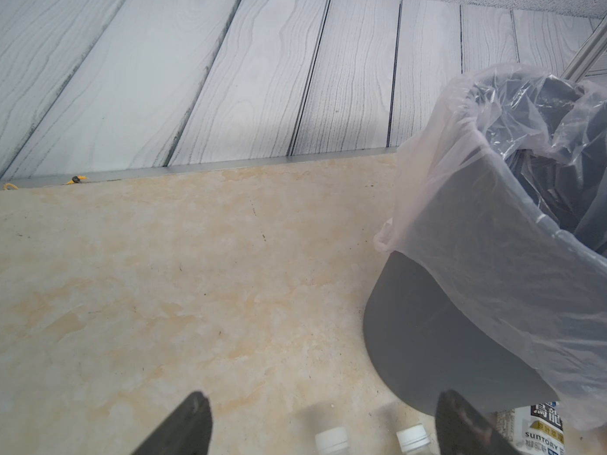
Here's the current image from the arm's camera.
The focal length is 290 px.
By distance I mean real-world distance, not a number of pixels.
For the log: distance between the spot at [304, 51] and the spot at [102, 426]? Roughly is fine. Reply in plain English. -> I'd say 0.56 meters.
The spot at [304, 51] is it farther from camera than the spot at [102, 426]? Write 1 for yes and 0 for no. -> 1
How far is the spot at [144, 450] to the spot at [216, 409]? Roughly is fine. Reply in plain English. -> ~0.28 meters
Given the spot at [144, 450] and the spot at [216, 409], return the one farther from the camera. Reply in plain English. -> The farther one is the spot at [216, 409].
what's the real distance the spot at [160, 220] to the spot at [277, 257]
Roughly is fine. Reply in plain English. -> About 0.17 meters apart.
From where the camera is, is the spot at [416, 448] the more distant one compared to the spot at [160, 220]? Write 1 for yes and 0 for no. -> 0
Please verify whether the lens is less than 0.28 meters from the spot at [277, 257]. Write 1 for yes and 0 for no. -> 0
